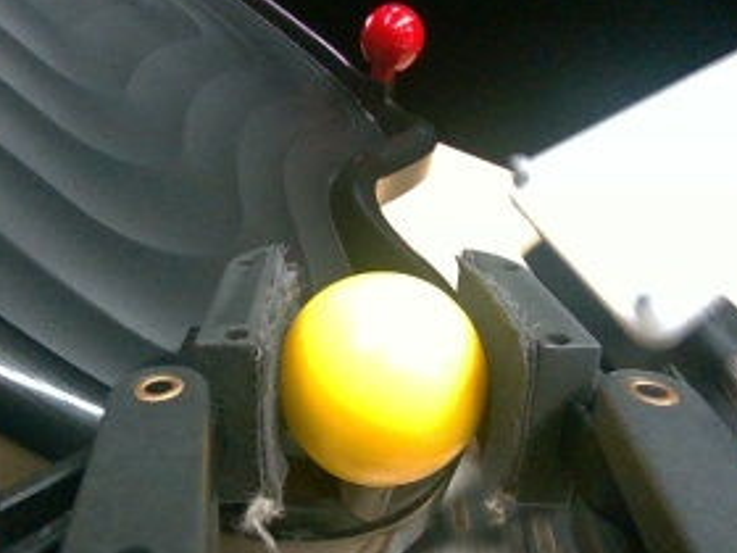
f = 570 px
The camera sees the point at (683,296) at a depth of 11 cm.
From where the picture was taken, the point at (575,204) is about 13 cm away.
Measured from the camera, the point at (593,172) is 13 cm away.
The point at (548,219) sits 13 cm from the camera.
